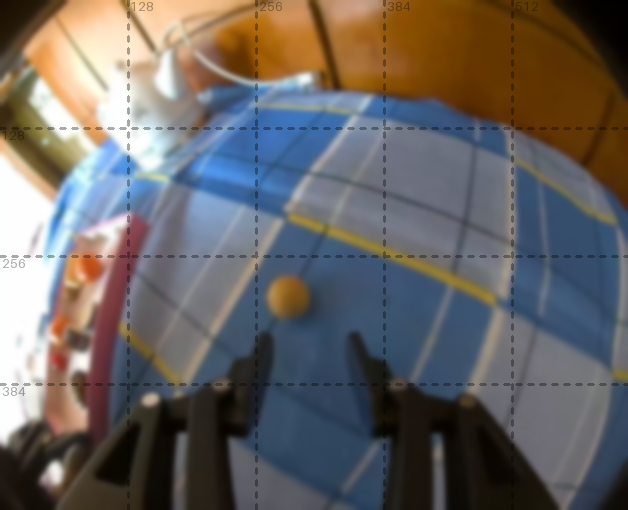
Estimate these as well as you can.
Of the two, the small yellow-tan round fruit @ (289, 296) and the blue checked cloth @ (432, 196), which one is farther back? the blue checked cloth
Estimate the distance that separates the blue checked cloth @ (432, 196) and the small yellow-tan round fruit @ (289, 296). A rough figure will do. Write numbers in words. thirteen centimetres
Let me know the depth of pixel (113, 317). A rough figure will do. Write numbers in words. seventeen centimetres
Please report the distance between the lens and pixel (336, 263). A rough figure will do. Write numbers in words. sixteen centimetres
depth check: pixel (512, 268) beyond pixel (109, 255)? no
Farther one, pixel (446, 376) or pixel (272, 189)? pixel (272, 189)
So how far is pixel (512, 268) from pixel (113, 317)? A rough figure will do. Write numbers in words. thirty-four centimetres
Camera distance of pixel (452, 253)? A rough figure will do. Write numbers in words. fourteen centimetres
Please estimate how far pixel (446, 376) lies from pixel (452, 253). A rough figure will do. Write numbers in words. eight centimetres
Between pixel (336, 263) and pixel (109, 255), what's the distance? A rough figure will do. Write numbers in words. twenty-nine centimetres
